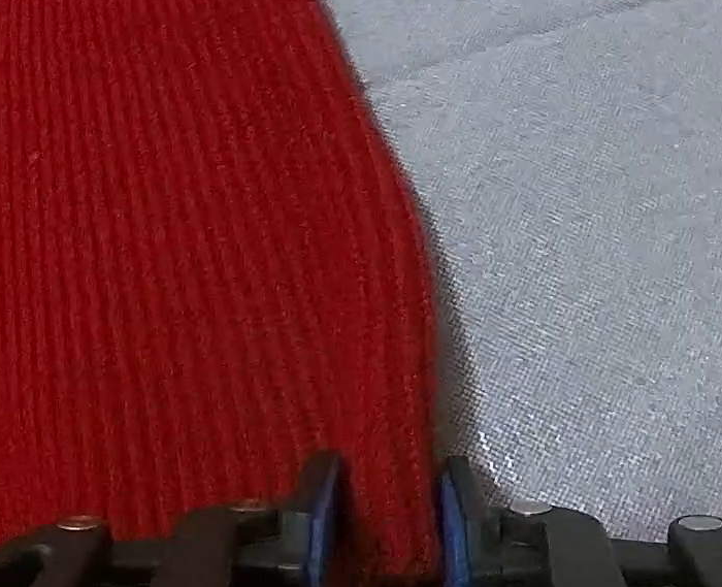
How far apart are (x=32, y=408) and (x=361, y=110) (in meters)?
0.114

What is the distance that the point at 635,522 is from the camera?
0.529 ft

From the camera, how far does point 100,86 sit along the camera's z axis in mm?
217

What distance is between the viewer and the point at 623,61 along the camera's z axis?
204mm

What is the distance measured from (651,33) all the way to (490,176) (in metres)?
0.068

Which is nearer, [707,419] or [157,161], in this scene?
[707,419]

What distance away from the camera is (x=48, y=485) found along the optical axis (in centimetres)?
16.3

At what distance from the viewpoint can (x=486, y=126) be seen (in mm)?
205

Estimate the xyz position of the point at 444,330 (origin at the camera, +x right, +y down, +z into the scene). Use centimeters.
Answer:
(2.0, 0.9, 18.6)

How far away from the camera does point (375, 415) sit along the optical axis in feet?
0.503

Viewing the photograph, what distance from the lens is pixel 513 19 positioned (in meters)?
0.217

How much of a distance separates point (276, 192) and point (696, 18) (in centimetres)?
13.4

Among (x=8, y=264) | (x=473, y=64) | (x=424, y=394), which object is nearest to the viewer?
(x=424, y=394)

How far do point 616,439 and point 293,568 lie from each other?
10.1 centimetres

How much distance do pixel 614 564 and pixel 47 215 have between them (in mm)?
163

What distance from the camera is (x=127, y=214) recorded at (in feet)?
0.609

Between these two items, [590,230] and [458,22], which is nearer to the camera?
[590,230]

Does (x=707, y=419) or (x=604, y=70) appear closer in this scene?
(x=707, y=419)

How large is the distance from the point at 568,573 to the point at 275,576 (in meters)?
0.036

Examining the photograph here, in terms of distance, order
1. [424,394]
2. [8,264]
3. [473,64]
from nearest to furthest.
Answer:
1. [424,394]
2. [8,264]
3. [473,64]

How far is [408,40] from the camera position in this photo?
8.73 inches

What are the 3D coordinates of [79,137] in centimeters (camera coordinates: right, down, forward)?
(-7.8, -4.3, 20.3)

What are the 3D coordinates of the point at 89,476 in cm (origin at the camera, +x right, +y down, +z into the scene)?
(-6.0, 4.0, 16.2)
